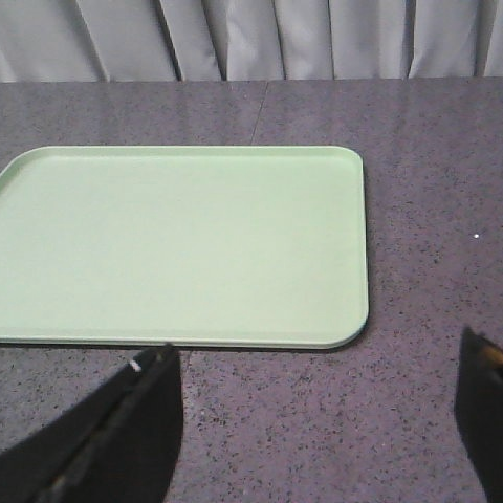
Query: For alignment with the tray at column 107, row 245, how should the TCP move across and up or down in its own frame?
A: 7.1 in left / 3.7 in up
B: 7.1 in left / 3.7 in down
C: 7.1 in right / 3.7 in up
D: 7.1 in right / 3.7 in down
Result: B
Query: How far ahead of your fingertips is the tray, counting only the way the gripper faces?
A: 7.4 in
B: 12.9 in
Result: B
